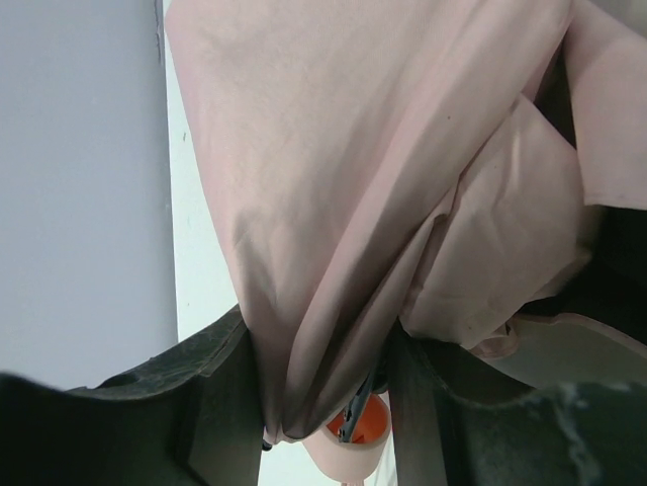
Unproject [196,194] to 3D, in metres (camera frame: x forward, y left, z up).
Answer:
(0.411, 0.116, 0.044)

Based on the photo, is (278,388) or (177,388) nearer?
(177,388)

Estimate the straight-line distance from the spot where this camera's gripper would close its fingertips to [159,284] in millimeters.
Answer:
503

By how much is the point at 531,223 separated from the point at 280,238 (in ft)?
0.188

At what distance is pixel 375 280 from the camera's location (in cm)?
10.0

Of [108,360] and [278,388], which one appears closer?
[278,388]

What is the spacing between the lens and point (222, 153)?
0.117 metres

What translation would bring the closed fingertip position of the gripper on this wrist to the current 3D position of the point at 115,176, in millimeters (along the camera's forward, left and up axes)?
(368, 242, 94)

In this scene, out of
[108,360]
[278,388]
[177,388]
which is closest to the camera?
[177,388]

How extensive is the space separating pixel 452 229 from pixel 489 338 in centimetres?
4.4

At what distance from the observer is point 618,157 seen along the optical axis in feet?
0.282

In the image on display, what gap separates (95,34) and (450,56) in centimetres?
47.4

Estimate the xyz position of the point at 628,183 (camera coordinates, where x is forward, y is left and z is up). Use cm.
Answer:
(8.5, -6.2, 1.2)

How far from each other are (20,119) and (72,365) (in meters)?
0.314

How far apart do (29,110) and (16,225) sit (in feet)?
0.409

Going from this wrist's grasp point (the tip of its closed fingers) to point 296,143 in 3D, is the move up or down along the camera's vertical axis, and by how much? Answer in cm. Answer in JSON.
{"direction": "up", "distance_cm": 4.2}

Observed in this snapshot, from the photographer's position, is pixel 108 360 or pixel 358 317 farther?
pixel 108 360

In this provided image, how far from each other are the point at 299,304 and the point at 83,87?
1.535ft

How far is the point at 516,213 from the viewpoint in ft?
0.309

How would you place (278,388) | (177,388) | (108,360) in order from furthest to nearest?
(108,360) → (278,388) → (177,388)

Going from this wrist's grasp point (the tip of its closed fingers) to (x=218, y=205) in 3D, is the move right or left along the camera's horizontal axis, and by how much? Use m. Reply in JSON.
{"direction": "left", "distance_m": 0.031}

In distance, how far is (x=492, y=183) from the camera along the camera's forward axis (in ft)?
0.302

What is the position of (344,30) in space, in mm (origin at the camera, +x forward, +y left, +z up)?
(102, -5, 49)

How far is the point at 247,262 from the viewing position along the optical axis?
10.8cm

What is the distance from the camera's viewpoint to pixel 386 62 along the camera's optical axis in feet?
0.316

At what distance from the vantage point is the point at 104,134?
0.494m

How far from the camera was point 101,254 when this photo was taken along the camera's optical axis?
0.547m
